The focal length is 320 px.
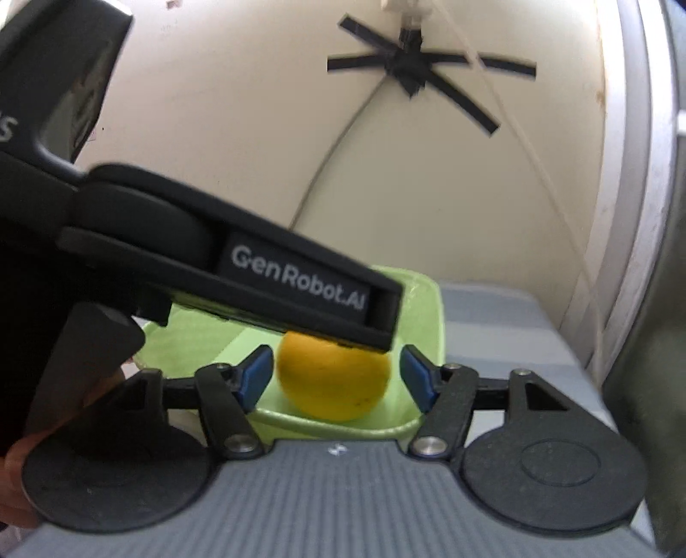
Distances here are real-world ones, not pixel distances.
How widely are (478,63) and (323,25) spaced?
0.681ft

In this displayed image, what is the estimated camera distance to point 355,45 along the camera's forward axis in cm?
29.5

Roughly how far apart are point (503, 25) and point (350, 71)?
20.0 cm

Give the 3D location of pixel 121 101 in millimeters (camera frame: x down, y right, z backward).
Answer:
(-271, -332, -364)

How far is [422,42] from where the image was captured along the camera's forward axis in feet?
0.915

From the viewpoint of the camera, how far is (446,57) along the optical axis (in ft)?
0.917

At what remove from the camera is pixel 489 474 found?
4.4 centimetres

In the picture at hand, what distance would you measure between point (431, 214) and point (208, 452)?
1.168 ft

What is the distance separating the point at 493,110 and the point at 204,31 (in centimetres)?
38.0

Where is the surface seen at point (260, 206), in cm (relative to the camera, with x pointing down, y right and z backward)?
(-8.9, -9.5, -39.8)

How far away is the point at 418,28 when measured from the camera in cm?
27.0

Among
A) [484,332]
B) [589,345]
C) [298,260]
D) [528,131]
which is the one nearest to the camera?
[298,260]

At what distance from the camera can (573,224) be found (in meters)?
0.326

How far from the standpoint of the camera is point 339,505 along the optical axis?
4.1 centimetres

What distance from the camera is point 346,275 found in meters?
0.084

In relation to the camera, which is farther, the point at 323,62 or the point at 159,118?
the point at 159,118

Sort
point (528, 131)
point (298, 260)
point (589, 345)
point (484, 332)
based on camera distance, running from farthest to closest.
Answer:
1. point (589, 345)
2. point (528, 131)
3. point (484, 332)
4. point (298, 260)

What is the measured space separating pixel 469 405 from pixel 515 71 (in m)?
0.376

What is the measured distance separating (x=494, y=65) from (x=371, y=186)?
214 mm

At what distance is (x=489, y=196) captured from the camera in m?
0.339

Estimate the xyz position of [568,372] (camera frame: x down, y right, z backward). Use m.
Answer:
(0.081, 0.194, -0.203)

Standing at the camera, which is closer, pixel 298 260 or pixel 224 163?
pixel 298 260

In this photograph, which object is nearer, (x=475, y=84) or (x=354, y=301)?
(x=354, y=301)
